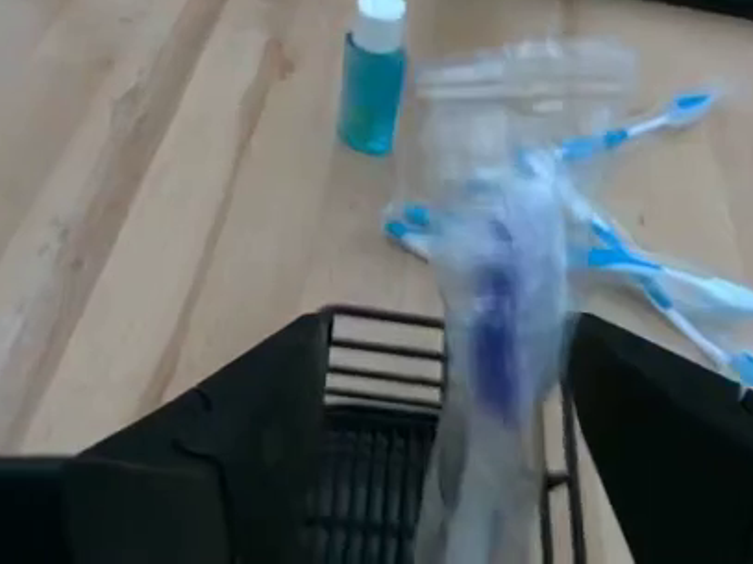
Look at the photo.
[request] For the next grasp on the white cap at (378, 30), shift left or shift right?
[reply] Left for the white cap at (378, 30).
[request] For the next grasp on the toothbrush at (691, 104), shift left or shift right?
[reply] Right for the toothbrush at (691, 104).
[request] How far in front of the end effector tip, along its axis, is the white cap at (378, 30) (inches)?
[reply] About 7.5 in.
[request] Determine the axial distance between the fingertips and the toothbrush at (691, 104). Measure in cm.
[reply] Close to 28.3 cm.
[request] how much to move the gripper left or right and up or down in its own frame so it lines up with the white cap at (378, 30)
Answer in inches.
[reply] Shift 0.6 in left and 1.8 in up.
